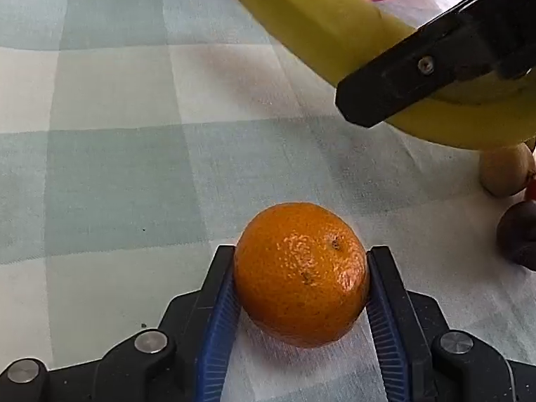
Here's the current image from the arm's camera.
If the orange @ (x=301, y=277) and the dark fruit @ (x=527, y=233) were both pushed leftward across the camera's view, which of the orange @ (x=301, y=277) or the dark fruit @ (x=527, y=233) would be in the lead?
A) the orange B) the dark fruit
A
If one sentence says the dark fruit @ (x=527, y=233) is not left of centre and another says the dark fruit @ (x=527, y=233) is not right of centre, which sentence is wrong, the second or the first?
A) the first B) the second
B
